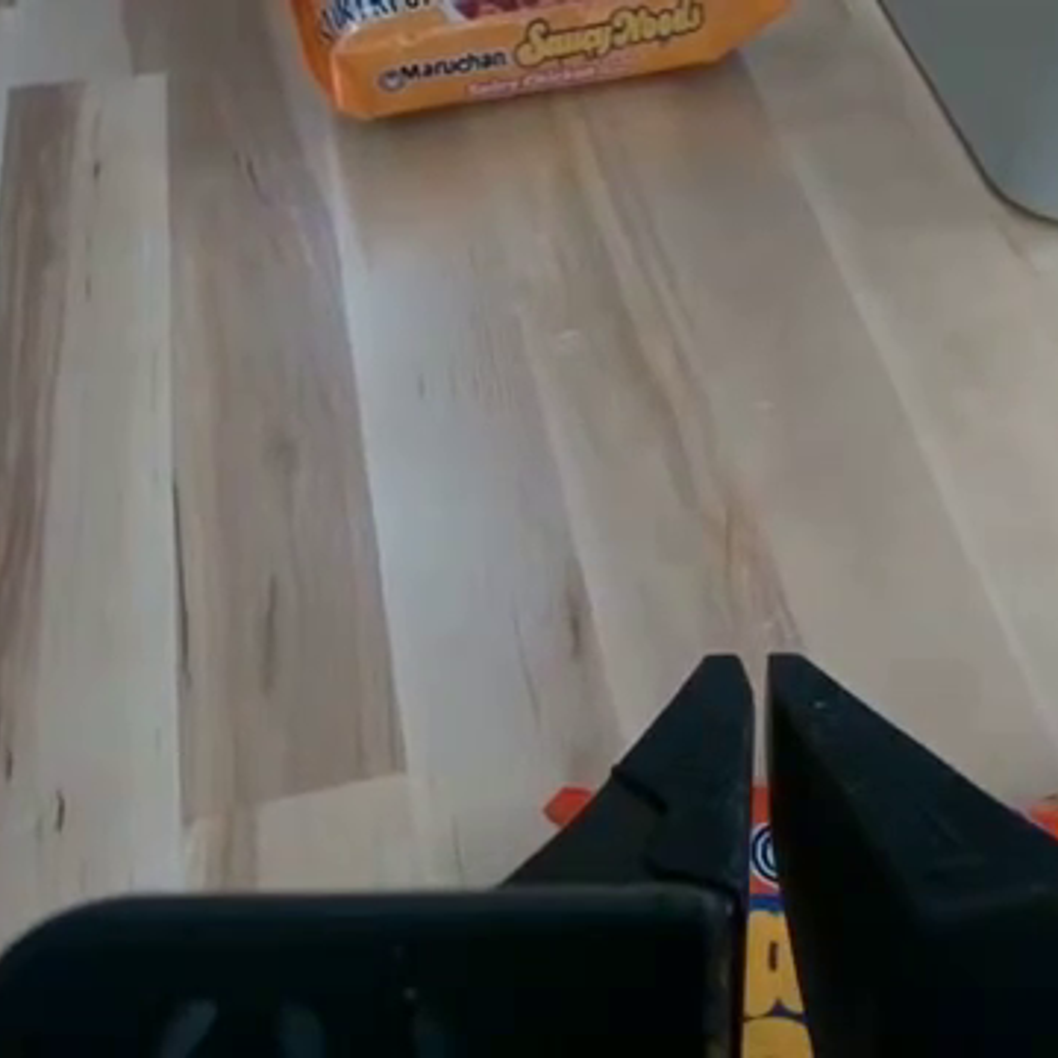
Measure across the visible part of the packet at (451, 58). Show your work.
Physical size ≈ 12.1 cm
Edge pixels: (307, 58), (715, 58)
Size in pixels = 715 - 307 = 408 px
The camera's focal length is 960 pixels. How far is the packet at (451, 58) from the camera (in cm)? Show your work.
Depth = focal length × physical size / size in pixels = 960 × 12.1 / 408 = 28.5 cm
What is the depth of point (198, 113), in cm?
28.1
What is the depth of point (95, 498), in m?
0.217
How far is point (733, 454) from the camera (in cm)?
23.6
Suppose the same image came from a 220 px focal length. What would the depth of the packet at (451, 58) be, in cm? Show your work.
Depth = focal length × physical size / size in pixels = 220 × 12.1 / 408 = 6.5 cm
